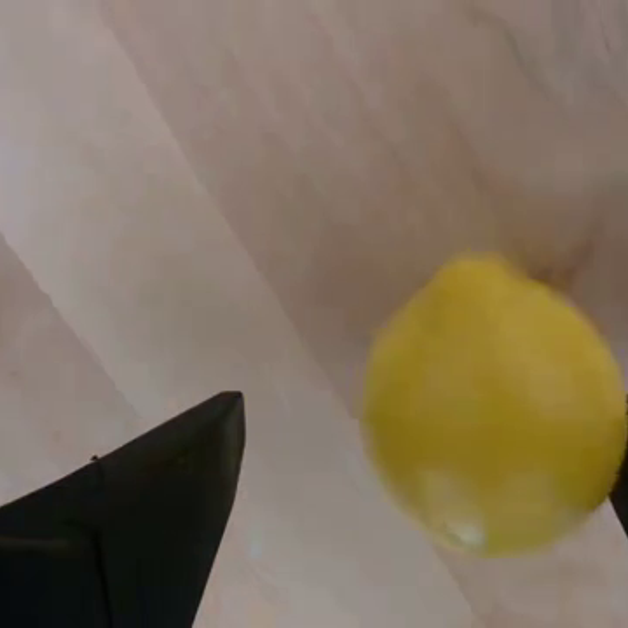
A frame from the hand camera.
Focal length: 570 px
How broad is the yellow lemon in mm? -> 44mm.
